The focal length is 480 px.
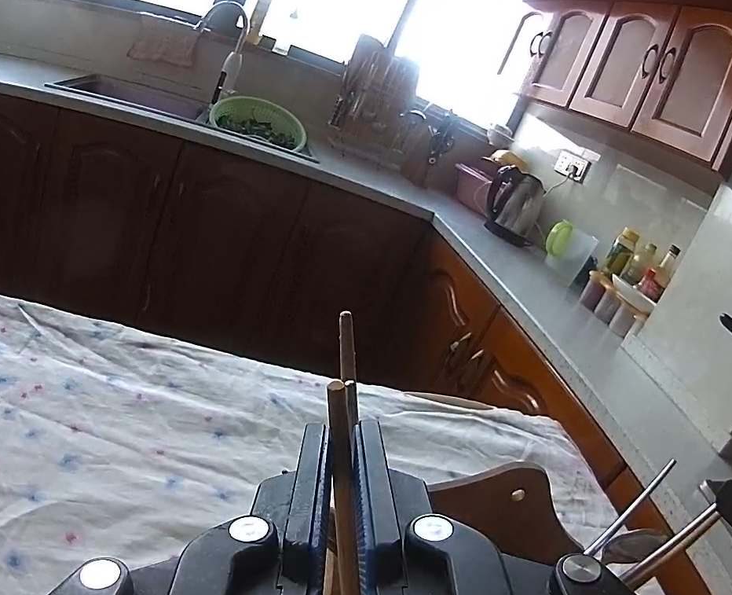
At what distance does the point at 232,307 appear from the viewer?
138.4cm

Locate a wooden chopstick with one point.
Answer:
(338, 427)

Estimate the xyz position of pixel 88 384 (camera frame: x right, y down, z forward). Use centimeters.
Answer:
(-23.3, 7.3, 35.7)

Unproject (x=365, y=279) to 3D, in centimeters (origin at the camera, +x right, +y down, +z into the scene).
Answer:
(-0.1, -5.3, 141.9)

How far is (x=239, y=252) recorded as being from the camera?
51.48 inches

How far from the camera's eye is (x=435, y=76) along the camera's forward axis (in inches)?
74.60

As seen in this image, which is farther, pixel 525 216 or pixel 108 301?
pixel 525 216

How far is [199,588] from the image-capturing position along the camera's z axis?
2.39 inches

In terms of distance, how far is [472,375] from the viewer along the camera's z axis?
1020 millimetres

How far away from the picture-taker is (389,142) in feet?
5.370

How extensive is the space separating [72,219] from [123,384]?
3.322 feet

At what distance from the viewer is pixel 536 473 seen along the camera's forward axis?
20.2 cm

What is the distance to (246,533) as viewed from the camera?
75mm

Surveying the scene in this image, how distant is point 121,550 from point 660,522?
62.5 cm

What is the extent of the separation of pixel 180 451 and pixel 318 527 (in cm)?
30.9

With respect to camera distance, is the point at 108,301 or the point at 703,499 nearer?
the point at 703,499

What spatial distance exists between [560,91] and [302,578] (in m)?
1.608

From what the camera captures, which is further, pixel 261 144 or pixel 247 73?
pixel 247 73
